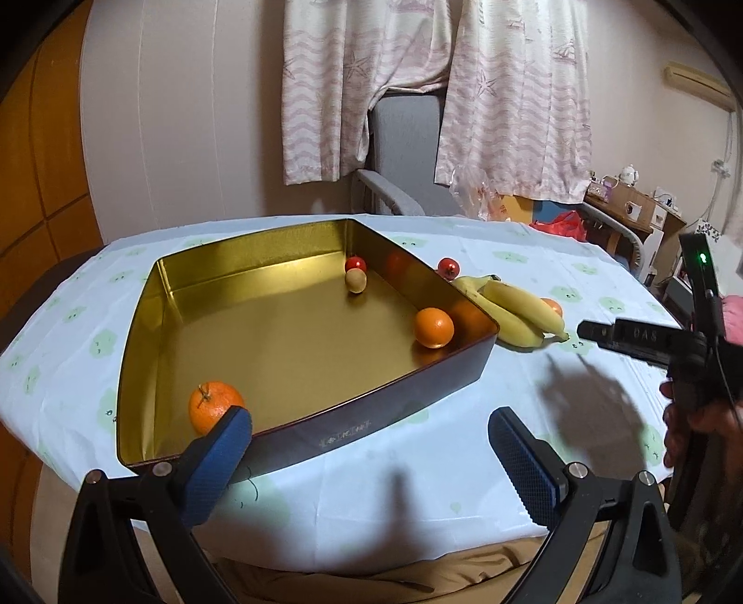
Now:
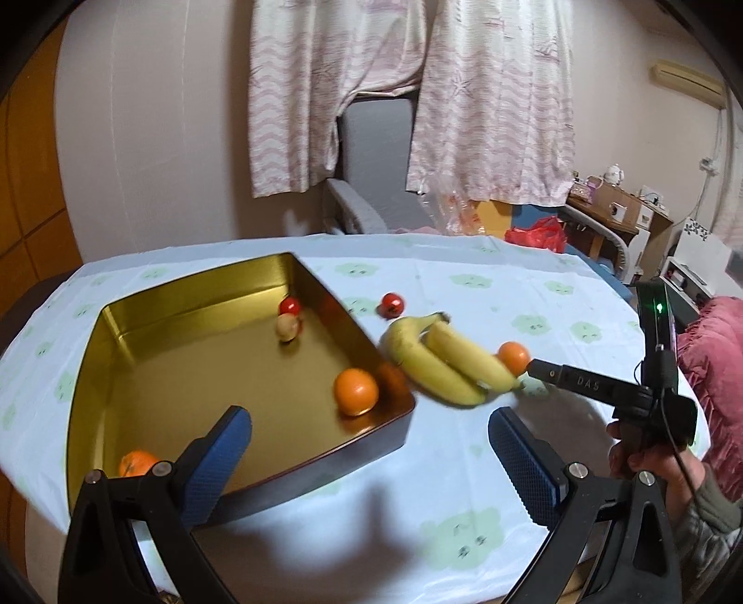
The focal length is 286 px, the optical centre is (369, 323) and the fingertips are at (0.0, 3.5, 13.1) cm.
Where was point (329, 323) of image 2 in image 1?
[395, 278]
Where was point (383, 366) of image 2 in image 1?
[458, 304]
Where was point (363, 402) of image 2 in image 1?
[443, 333]
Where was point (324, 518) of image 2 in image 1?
[412, 444]
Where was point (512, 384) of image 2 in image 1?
[563, 330]
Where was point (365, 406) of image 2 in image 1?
[444, 339]
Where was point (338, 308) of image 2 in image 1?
[409, 257]
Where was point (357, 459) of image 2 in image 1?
[442, 387]
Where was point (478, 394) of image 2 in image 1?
[537, 337]
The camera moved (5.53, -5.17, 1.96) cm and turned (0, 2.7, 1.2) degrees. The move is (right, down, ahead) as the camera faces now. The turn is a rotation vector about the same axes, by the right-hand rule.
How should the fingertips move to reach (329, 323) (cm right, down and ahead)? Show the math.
Match in image 1: (395, 278)
Lens distortion: small
Without the rotation = (395, 278) rotated by (0, -2.7, -1.2) degrees = (381, 278)
Disparity in x = 381 − 329 = 52 px
Pixels from centre = 381 − 369 = 12 px
Depth = (focal length × move right − pixels from centre × move ahead) ÷ disparity = (286 × 5.53 − 12 × 1.96) ÷ 52 = (1581.58 − 23.52) ÷ 52 = 1558.06 ÷ 52 = 30.0 cm
Right of the camera = (x − centre x) × depth ÷ focal length = (329 − 369) × 30.0 ÷ 286 = -4.2 cm
Down from the camera = (y − centre y) × depth ÷ focal length = (323 − 323) × 30.0 ÷ 286 = 0.0 cm
From the fingertips = (right, down, depth) − fingertips = (-4.2, 0.0, 30.0) − (0.0, 3.5, 13.1) = (-4.2, -3.5, 16.9) cm
Between the fingers? no
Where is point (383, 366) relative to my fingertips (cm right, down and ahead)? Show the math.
Match in image 1: (458, 304)
Lens distortion: small
Without the rotation = (458, 304) rotated by (0, -2.7, -1.2) degrees = (443, 303)
Disparity in y = 303 − 366 = -63 px
Pixels from centre = 303 − 323 = -20 px
Depth = (focal length × move down − pixels from centre × move ahead) ÷ disparity = (286 × (-5.17) − (-20) × 1.96) ÷ (-63) = (-1478.62 − (-39.2)) ÷ (-63) = -1439.42 ÷ (-63) = 22.8 cm
Right of the camera = (x − centre x) × depth ÷ focal length = (383 − 369) × 22.8 ÷ 286 = 1.1 cm
Down from the camera = (y − centre y) × depth ÷ focal length = (366 − 323) × 22.8 ÷ 286 = 3.4 cm
From the fingertips = (right, down, depth) − fingertips = (1.1, 3.4, 22.8) − (0.0, 3.5, 13.1) = (1.1, -0.1, 9.7) cm
Between the fingers? no
